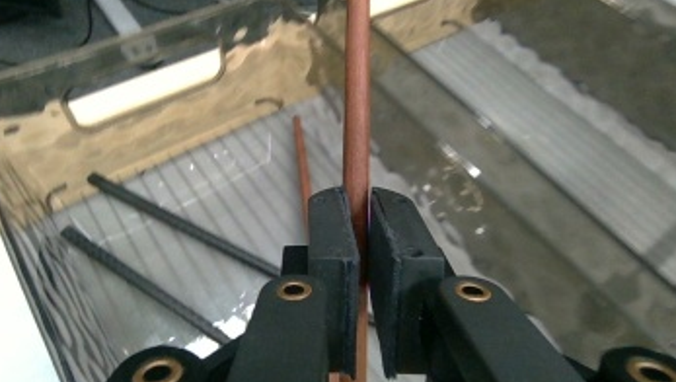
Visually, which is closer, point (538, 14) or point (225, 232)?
point (225, 232)

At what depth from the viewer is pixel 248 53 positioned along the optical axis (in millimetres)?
239

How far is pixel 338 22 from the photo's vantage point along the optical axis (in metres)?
0.232

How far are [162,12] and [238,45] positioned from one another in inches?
52.96

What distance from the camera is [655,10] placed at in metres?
0.270

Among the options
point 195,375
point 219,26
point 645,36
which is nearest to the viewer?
point 195,375

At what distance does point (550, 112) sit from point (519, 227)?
18.0 cm

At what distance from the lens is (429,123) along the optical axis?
0.690ft

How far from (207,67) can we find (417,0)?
16.8 cm

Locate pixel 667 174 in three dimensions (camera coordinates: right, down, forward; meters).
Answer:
(0.216, -0.011, 0.286)

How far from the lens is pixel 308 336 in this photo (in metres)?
0.060

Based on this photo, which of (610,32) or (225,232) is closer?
(225,232)

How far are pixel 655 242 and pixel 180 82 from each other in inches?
11.37

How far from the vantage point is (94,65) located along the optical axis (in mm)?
189

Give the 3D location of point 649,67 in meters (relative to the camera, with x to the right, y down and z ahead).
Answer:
(0.198, -0.079, 0.277)

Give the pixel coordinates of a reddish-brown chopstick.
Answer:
(355, 110)

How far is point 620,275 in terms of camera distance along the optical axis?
16.5cm

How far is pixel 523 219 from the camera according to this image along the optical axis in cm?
16.2
